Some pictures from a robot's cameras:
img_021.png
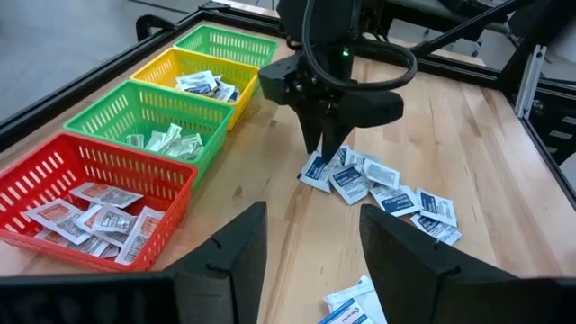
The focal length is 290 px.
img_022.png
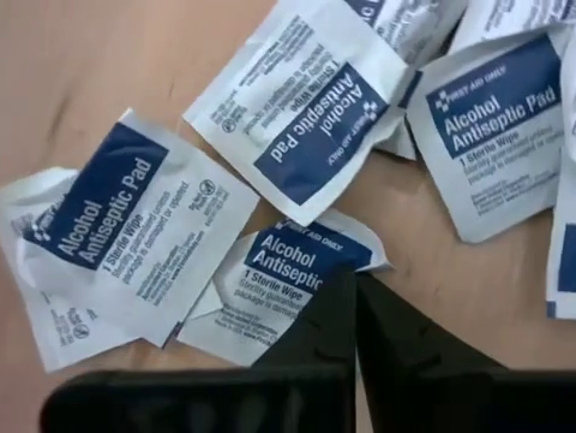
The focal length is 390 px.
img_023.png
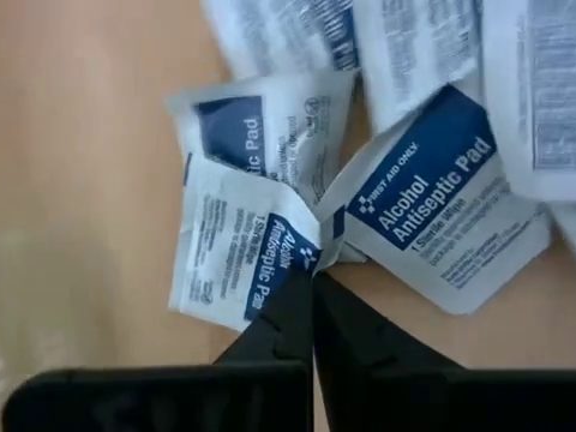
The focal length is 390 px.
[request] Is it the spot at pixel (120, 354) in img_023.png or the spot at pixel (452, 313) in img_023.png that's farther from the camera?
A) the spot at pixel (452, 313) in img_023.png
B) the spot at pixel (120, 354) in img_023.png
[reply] B
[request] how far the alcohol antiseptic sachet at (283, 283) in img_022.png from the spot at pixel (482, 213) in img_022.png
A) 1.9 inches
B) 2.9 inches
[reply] A
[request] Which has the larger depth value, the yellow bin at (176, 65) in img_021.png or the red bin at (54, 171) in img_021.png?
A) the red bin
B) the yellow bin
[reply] B
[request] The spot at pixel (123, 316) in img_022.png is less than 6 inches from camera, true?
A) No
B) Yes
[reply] B
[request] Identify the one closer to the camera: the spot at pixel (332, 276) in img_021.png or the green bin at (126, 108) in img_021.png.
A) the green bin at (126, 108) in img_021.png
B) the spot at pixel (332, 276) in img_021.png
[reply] B
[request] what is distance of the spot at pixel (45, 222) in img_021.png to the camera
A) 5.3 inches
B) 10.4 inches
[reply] B
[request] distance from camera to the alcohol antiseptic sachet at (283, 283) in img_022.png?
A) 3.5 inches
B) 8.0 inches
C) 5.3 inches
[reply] A
